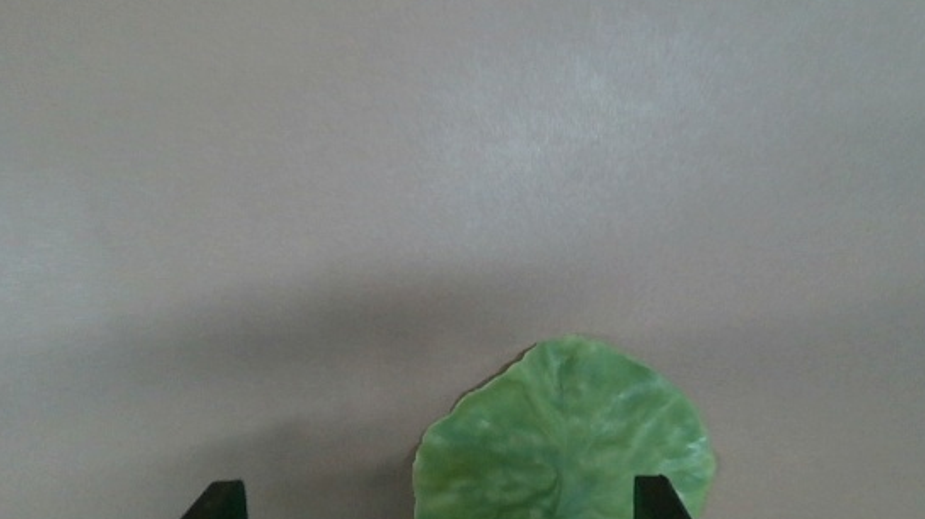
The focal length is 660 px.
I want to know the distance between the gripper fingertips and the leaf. 10.6 cm
